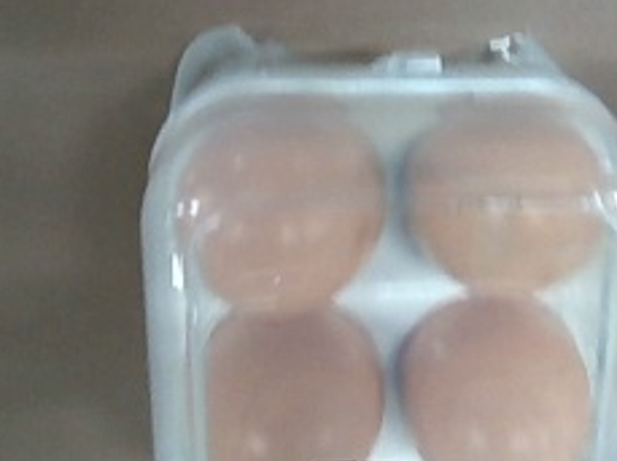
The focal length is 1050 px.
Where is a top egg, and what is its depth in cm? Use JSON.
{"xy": [281, 211], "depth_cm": 19.9}
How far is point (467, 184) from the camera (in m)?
0.205
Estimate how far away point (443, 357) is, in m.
0.223
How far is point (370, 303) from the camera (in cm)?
22.9
